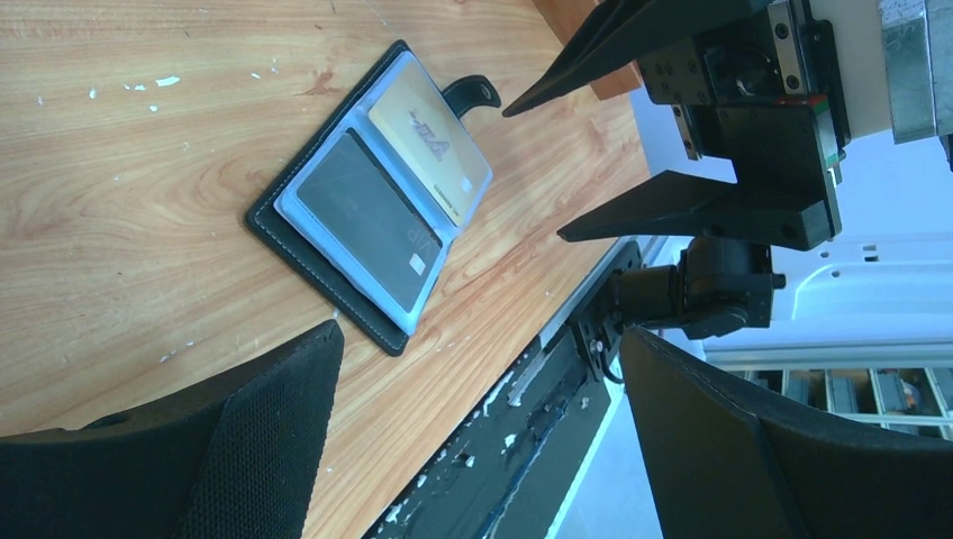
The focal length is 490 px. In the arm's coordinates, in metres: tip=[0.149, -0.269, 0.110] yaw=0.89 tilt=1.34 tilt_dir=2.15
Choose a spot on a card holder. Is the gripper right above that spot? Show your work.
Card holder: at (471, 92)
Where the gripper would land: (293, 358)
Offset right in the picture ≈ 0.080 m
Offset up in the picture ≈ 0.177 m
Picture right, in the arm's axes = (cos(yaw), sin(yaw)) = (cos(0.89), sin(0.89)) = (0.629, 0.777)
Picture up, in the arm's axes = (-sin(yaw), cos(yaw)) = (-0.777, 0.629)
Move = offset right × picture right + offset up × picture up = 0.080 × (0.629, 0.777) + 0.177 × (-0.777, 0.629) = (-0.087, 0.173) m
Goal = tip + move = (0.149, -0.269) + (-0.087, 0.173) = (0.062, -0.096) m
Length of the move = √((-0.087)² + 0.173²) = 0.194 m
Lined up (within 0.02 m)? 0.194 ≥ 0.02, so no
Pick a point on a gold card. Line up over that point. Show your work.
Gold card: at (418, 124)
Where the gripper would land: (293, 358)
Offset right in the picture ≈ 0.046 m
Offset up in the picture ≈ 0.136 m
Picture right, in the arm's axes = (cos(yaw), sin(yaw)) = (cos(0.89), sin(0.89)) = (0.629, 0.777)
Picture up, in the arm's axes = (-sin(yaw), cos(yaw)) = (-0.777, 0.629)
Move = offset right × picture right + offset up × picture up = 0.046 × (0.629, 0.777) + 0.136 × (-0.777, 0.629) = (-0.077, 0.121) m
Goal = tip + move = (0.149, -0.269) + (-0.077, 0.121) = (0.072, -0.148) m
Length of the move = √((-0.077)² + 0.121²) = 0.143 m
Lined up to begin with (within 0.02 m)? 0.143 ≥ 0.02, so no
